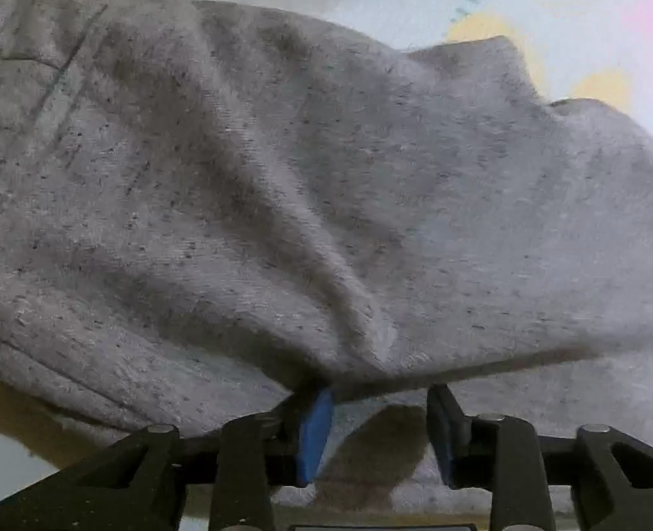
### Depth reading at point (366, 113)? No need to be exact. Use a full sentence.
Seen from the camera, point (366, 113) lies at a depth of 165 mm.

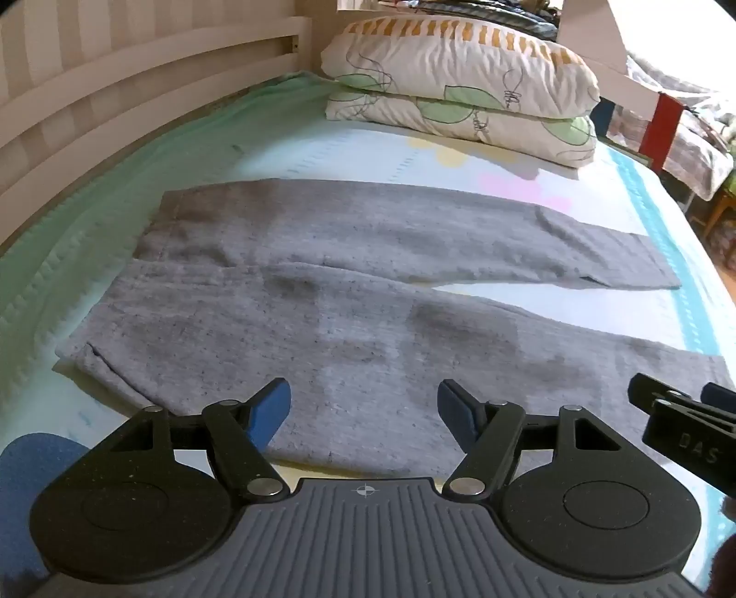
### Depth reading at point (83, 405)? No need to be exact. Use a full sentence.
Seen from the camera, point (83, 405) lies at a depth of 237 mm.

